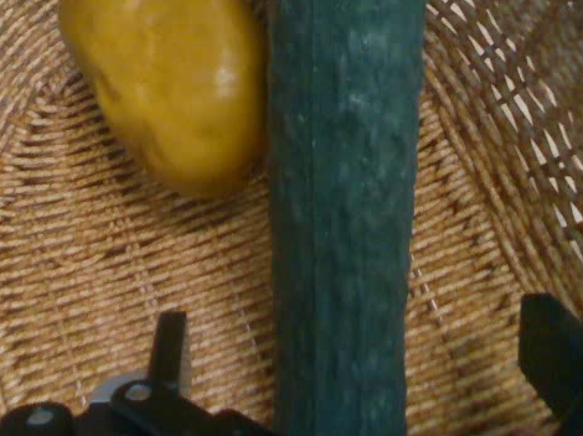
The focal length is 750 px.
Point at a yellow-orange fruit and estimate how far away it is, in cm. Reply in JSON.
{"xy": [169, 58], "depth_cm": 21.4}
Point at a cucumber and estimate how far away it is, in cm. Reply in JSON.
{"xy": [349, 152], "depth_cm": 18.1}
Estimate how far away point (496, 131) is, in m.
0.226
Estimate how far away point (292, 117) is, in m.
0.189
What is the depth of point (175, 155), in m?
0.216
